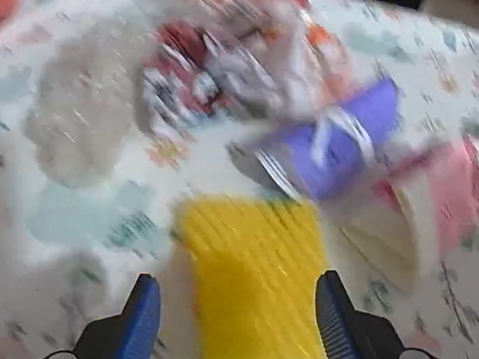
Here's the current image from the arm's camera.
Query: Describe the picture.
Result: A blurry view past two dark gripper fingers shows yellow, purple, pink and reddish packets or wrappers on a pale, patterned tablecloth.
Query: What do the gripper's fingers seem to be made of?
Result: Dark plastic or rubber
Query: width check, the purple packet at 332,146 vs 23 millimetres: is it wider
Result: Yes
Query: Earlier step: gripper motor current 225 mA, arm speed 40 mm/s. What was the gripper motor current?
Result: 225 mA
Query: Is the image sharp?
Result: No, it's quite blurry
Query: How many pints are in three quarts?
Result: There are six pints in three quarts.
